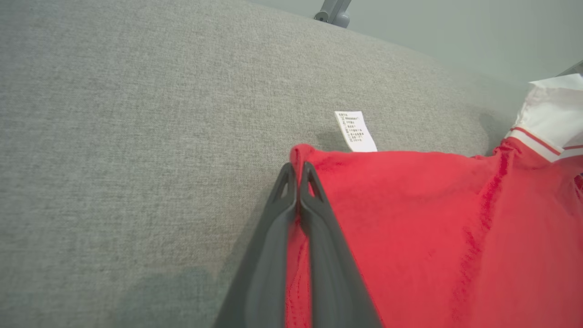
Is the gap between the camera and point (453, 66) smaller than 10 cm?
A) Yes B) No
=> B
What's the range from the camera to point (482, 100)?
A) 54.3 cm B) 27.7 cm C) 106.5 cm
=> B
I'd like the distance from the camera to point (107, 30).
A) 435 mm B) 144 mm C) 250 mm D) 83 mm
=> B
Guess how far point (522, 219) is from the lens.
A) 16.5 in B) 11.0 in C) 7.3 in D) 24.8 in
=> C
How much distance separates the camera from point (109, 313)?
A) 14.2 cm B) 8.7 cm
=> B
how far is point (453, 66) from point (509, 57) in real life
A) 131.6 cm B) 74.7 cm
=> B
